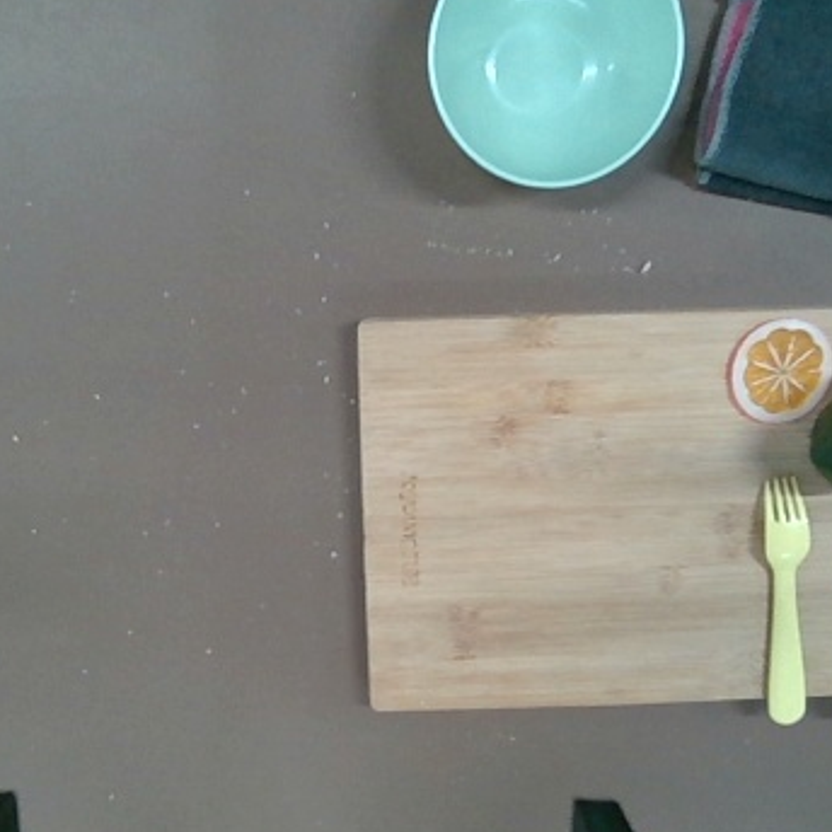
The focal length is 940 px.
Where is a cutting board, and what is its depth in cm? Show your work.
Pixel: (562, 465)
Edges: (655, 312), (665, 699)
Size in the image = √((665 - 655)² + (699 - 312)²) = 387 px
Real size ≈ 23.5 cm
Distance = focal length × real size / size in the image = 940 × 23.5 / 387 = 57.1 cm
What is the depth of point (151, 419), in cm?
53.9
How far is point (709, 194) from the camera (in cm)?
50.5
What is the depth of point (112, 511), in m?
0.56
